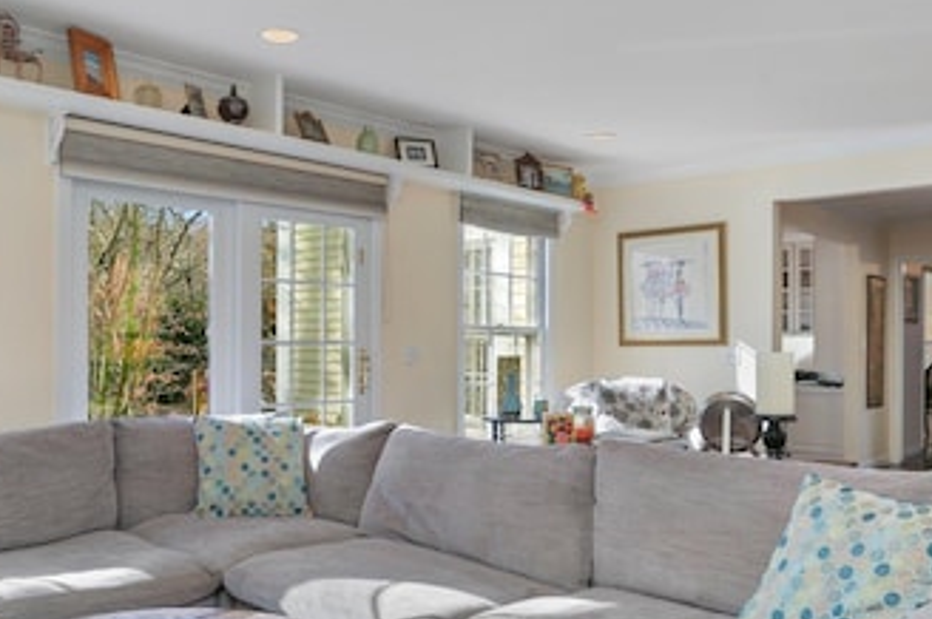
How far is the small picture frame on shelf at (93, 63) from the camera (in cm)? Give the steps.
Edge pixels: (87, 30), (96, 96)
Physical span ~ 28.0 cm
Apparent span = sqrt((96 - 87)**2 + (96 - 30)**2) = 67 px
Focal length ~ 920 px
Distance from the camera = focal length * physical span / apparent span = 920 * 28.0 / 67 = 384.5 cm
